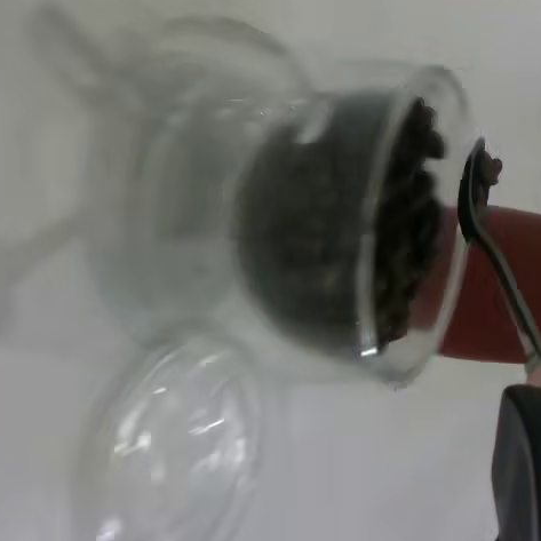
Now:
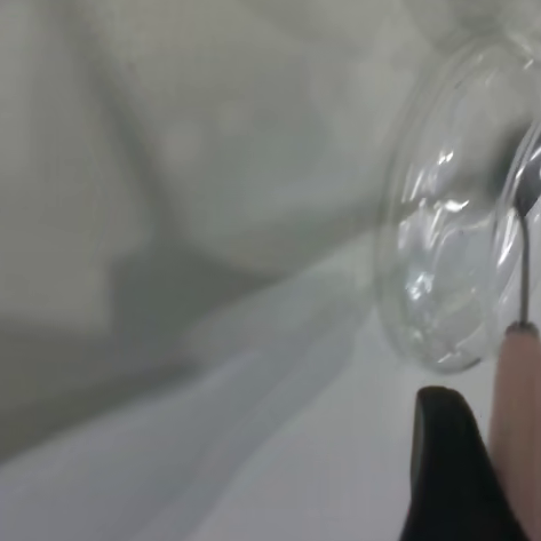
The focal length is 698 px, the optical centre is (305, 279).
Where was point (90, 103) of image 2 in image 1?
out of view
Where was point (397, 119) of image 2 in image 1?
[107, 397]
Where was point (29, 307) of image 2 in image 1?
out of view
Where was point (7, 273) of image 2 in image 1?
out of view
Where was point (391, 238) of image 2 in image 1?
[100, 489]
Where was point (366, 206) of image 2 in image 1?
[76, 464]
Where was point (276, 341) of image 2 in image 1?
out of view
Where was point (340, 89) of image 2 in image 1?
[54, 379]
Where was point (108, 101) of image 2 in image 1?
out of view
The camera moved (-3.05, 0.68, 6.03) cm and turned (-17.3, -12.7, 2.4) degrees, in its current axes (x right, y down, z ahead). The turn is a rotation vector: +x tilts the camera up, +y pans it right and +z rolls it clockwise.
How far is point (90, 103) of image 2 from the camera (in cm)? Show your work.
In image 1: out of view, so can't triangulate
Depth by eye ≈ 9.7 cm
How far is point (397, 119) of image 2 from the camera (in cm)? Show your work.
In image 1: (107, 397)
Lens distortion: small
Without the rotation = (107, 397) rotated by (17.3, 12.7, -2.4) degrees = (269, 188)
Disparity in x = 269 − 397 = -128 px
Pixels from centre = 269 − 305 = -36 px
Depth = (focal length × move right − pixels from centre × move ahead) / disparity = (698 × (-3.05) − (-36) × 6.03) / (-128) = (-2128.9 − (-217.08)) / (-128) = -1911.82 / (-128) = 14.9 cm
